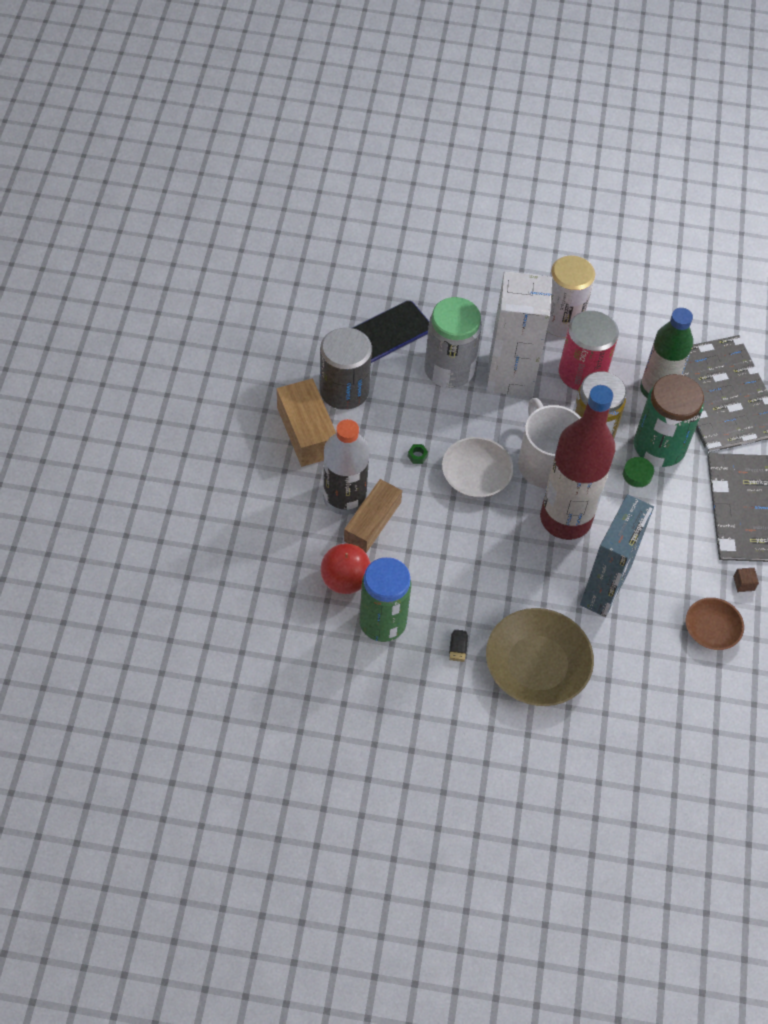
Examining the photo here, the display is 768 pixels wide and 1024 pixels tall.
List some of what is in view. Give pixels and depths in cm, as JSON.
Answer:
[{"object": "bottle", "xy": [579, 470], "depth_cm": 200.2}]

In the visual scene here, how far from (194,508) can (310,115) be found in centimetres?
79.4

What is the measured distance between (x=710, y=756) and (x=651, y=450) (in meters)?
0.459

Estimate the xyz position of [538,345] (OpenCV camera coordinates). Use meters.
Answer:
(0.221, -0.238, 2.173)

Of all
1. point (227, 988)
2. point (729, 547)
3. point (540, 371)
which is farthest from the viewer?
point (540, 371)

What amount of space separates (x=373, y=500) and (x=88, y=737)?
0.508 m

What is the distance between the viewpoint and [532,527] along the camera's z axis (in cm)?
216.2

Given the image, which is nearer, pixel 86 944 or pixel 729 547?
pixel 86 944

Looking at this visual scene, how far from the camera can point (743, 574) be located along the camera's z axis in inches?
83.01

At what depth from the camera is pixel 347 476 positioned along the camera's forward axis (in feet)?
6.797

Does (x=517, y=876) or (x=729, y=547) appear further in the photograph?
(x=729, y=547)

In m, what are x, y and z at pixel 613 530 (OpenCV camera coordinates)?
(0.298, 0.024, 1.970)

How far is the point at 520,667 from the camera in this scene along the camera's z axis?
6.702 feet

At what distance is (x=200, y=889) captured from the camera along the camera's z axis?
6.139 feet

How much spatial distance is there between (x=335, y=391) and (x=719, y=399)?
0.578 metres

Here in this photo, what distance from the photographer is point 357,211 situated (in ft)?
8.058

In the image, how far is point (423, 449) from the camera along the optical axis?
2.206m

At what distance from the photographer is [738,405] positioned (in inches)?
89.57
